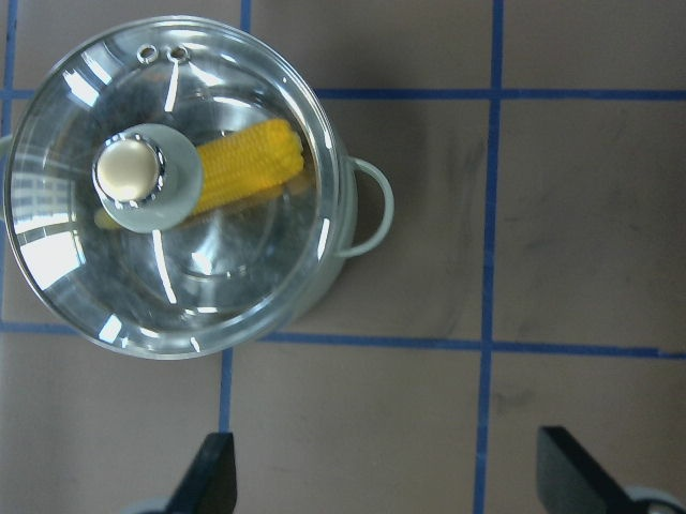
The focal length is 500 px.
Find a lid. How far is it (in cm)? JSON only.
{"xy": [215, 278], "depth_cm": 42.4}
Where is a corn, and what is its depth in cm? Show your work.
Position in the image: (252, 165)
Endpoints: (233, 135), (251, 196)
Size in the image = √((251 - 233)² + (196 - 135)²) = 64 px
Physical size ≈ 5.0 cm
Depth = focal length × physical size / size in the image = 500 × 5.0 / 64 = 39.1 cm
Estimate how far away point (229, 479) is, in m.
0.131
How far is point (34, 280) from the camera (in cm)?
34.8
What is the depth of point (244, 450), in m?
0.470
